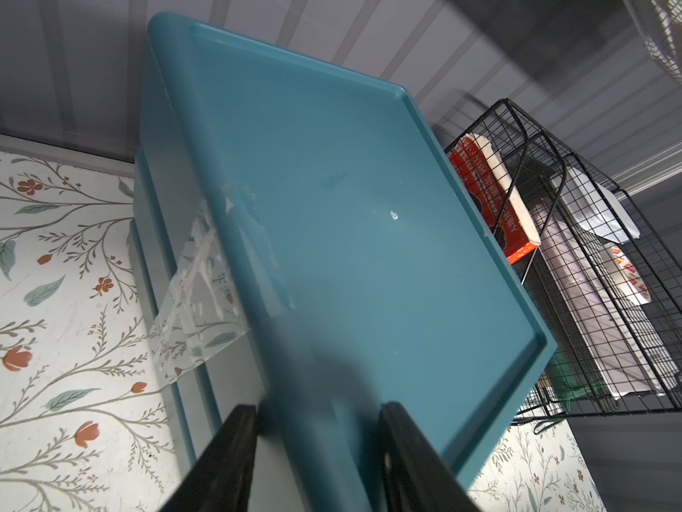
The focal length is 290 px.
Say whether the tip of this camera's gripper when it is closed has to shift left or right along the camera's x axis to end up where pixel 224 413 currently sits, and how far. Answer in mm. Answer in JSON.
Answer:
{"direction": "left", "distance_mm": 38}

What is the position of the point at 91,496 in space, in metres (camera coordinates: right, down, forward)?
(-0.174, 0.157, 0.183)

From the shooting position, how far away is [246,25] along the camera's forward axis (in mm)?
235

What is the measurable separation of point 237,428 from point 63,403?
21.8cm

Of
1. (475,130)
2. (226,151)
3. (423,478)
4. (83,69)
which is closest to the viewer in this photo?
(423,478)

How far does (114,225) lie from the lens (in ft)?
0.840

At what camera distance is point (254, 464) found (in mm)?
90

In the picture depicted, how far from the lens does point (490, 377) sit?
0.149 m

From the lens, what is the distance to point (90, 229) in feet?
0.797

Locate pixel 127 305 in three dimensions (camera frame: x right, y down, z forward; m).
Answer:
(-0.190, 0.041, 0.237)

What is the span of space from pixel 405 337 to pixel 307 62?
0.507ft

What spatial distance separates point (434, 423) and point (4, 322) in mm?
295

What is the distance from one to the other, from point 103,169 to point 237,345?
297 mm

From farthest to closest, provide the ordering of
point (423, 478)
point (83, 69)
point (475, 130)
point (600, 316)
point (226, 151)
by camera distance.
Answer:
point (600, 316)
point (475, 130)
point (83, 69)
point (226, 151)
point (423, 478)

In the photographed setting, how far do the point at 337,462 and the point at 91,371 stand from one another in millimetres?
238

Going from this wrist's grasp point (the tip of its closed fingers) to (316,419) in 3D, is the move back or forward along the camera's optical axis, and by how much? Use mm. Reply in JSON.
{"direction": "back", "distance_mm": 17}

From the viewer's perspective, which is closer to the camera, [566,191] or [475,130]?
[475,130]

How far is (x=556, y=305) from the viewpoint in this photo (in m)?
0.432

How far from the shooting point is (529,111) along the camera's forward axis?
40.1 centimetres

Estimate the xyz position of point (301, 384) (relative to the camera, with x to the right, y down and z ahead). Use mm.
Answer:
(-11, 34, 79)

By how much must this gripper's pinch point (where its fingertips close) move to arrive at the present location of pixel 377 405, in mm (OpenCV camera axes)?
(22, 0, 10)

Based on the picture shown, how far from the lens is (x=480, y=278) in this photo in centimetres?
18.3

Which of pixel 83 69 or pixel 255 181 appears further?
pixel 83 69

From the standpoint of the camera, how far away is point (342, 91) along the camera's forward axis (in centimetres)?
18.4

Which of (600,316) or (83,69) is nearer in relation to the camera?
(83,69)

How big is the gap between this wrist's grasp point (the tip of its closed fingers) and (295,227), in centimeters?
6.5

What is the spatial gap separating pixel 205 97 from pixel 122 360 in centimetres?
22.1
